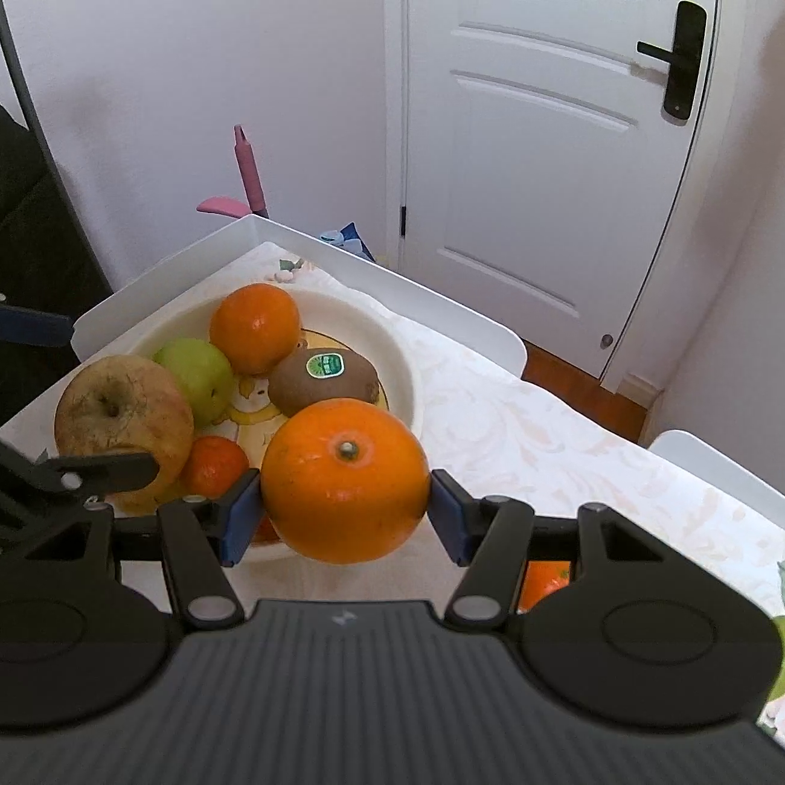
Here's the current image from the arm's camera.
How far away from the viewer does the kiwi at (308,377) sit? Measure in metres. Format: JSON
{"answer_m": 0.253}
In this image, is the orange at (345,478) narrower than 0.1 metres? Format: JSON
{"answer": true}
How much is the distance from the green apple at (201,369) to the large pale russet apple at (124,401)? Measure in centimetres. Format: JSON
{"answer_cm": 7.0}
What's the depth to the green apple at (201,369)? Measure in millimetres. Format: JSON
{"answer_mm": 252}
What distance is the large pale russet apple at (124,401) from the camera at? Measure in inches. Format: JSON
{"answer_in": 7.3}
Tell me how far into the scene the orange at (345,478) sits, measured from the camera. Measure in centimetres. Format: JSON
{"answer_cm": 12.0}
